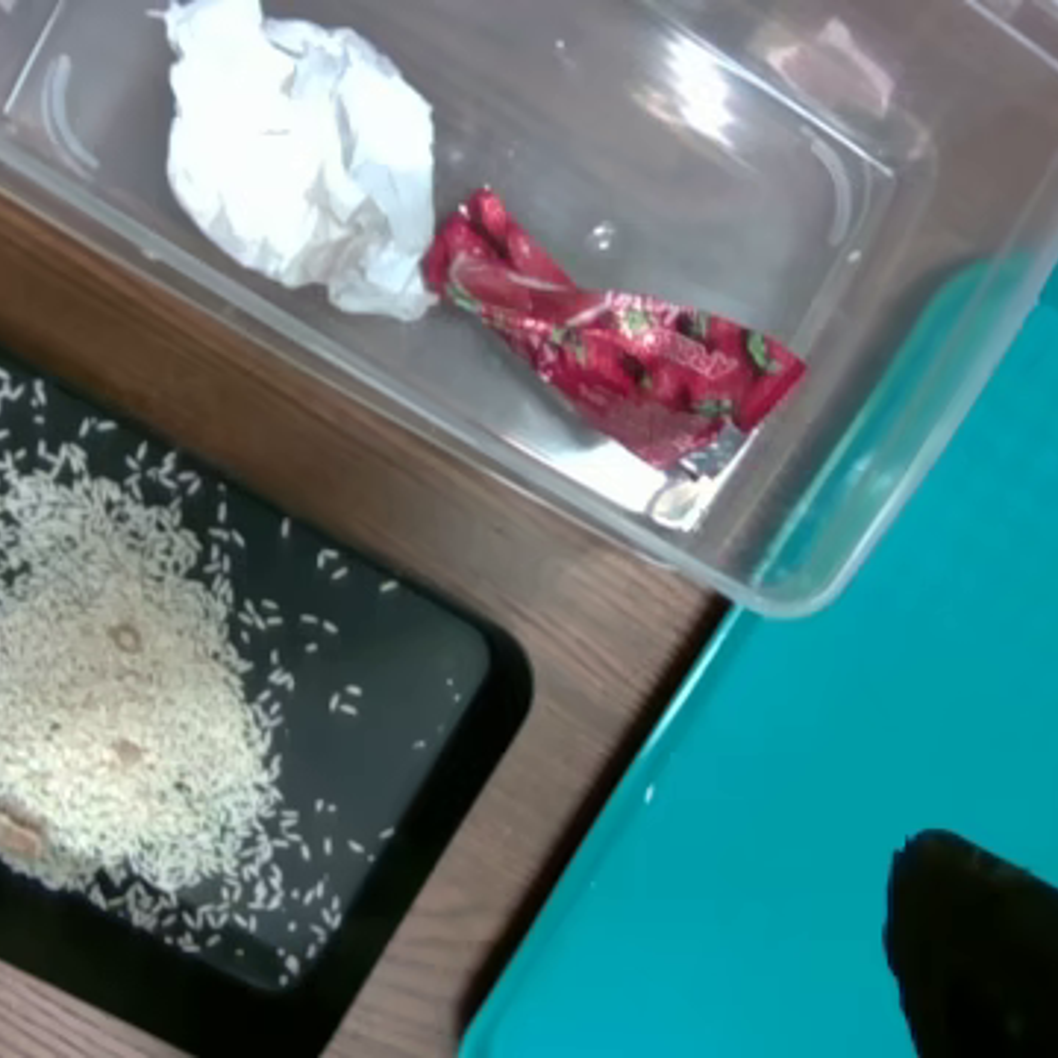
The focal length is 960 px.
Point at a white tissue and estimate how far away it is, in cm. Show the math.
Location: (301, 142)
Endpoints: (168, 162), (430, 157)
Span in the image = √((430 − 168)² + (162 − 157)²) = 262 px
True span ≈ 8.4 cm
Depth = focal length × true span / span in the image = 960 × 8.4 / 262 = 30.8 cm
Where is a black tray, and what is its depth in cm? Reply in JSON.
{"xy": [398, 765], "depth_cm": 36.5}
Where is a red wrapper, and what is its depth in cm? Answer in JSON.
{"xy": [665, 371], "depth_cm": 30.8}
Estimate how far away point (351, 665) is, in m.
0.360
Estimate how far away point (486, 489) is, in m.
0.360
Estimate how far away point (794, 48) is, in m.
0.346
